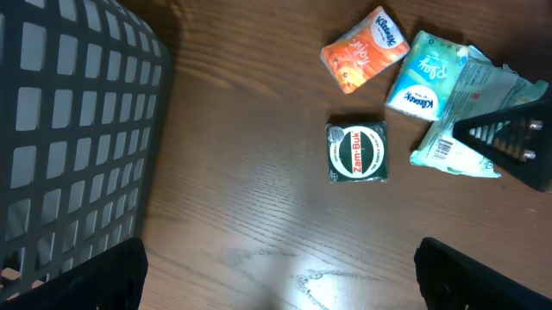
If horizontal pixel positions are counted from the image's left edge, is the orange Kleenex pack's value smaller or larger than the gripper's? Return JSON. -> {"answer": "larger"}
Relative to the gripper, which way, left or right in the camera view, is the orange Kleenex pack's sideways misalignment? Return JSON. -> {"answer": "right"}
